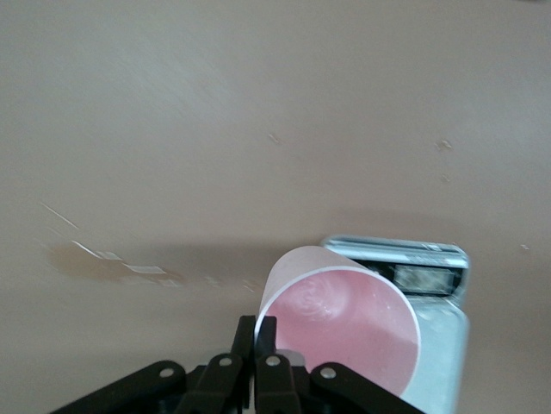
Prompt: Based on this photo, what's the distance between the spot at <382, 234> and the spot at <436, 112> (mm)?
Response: 124 millimetres

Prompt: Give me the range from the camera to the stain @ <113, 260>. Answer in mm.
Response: 291 millimetres

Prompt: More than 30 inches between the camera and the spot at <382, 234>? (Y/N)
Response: N

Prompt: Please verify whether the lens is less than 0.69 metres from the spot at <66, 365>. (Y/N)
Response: Y

